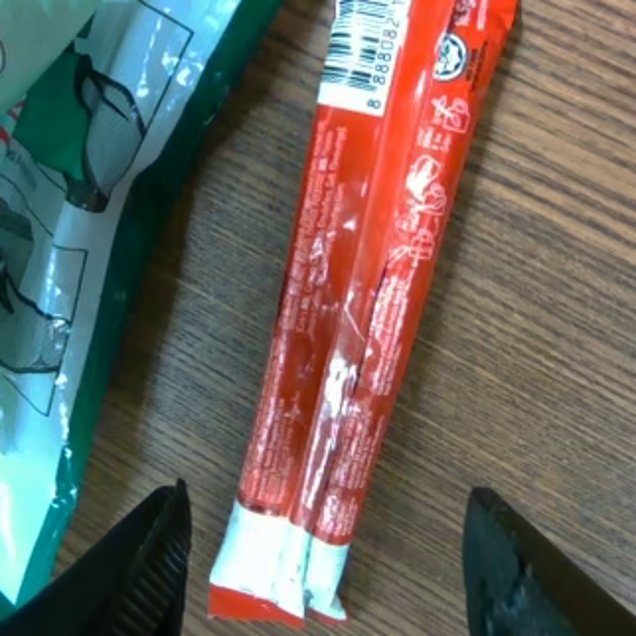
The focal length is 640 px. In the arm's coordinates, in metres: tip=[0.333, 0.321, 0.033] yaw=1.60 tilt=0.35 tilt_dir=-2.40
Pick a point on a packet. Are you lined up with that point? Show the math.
Packet: at (421, 26)
Going straight down, the gripper lands at: (361, 438)
Gap right in the picture ≈ 0.009 m
Gap up in the picture ≈ 0.075 m
Picture right, in the arm's axes = (cos(yaw), sin(yaw)) = (cos(1.60), sin(1.60)) = (-0.029, 1.000)
Picture up, in the arm's axes = (-sin(yaw), cos(yaw)) = (-1.000, -0.029)
Move = gap right × picture right + gap up × picture up = 0.009 × (-0.029, 1.000) + 0.075 × (-1.000, -0.029) = (-0.075, 0.007) m
New position = tip + move = (0.333, 0.321) + (-0.075, 0.007) = (0.258, 0.328) m
Length of the move = √((-0.075)² + 0.007²) = 0.075 m
Lined up (within 0.02 m)? 0.075 ≥ 0.02, so no
